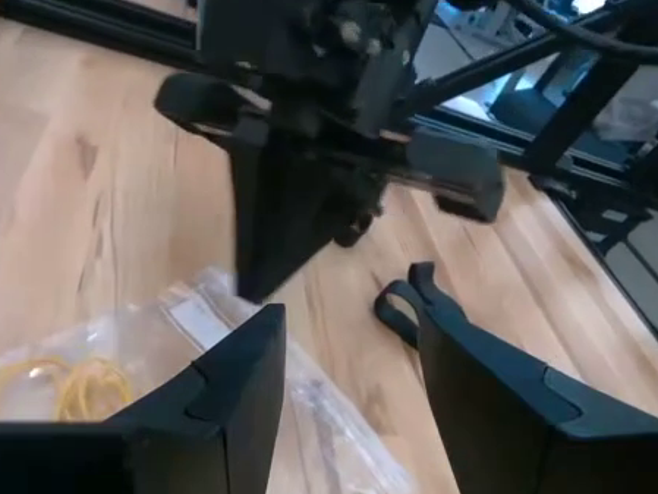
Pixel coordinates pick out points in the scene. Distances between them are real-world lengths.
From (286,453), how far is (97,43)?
38.4 cm

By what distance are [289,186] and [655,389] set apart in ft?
1.214

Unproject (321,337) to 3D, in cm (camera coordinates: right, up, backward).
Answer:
(-0.5, -5.5, -28.9)

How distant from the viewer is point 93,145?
1.061 feet

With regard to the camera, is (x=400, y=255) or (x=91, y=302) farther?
(x=400, y=255)

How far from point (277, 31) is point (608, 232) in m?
0.707

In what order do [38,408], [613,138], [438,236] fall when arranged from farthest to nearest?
[613,138]
[438,236]
[38,408]

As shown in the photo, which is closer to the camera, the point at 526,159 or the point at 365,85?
the point at 365,85

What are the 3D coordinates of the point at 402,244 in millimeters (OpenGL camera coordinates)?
(60, 2, -396)

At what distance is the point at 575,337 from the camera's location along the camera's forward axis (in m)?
0.404

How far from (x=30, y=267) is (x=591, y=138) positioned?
208.3 centimetres

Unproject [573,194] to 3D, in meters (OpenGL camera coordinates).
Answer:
(0.337, 0.073, -0.663)

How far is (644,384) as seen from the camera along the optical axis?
39.7cm

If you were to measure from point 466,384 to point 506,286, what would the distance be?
359 millimetres

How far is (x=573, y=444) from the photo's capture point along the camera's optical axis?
2.18 inches

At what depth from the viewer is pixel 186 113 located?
0.248 m

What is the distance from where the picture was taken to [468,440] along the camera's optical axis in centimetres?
8.2

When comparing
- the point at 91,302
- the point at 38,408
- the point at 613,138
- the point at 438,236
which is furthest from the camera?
the point at 613,138

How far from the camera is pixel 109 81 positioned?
1.260 ft

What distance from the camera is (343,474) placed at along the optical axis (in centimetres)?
23.3

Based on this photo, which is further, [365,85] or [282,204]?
[282,204]

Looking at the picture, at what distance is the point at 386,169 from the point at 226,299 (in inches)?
5.04

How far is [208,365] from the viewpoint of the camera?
0.238 ft
